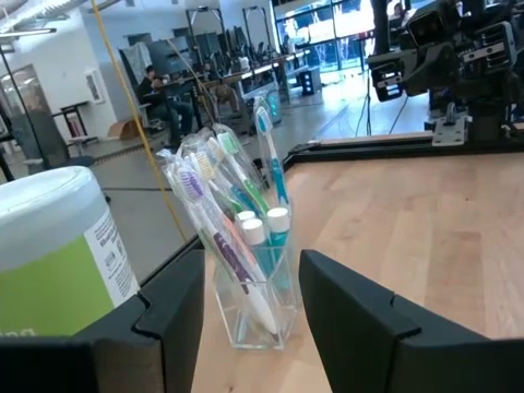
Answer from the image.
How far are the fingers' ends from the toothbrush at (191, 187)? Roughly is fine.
20cm
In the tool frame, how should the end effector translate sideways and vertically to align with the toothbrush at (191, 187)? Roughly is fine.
3cm left / 4cm down
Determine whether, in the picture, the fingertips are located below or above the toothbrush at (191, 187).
below
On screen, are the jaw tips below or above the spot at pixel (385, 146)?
below
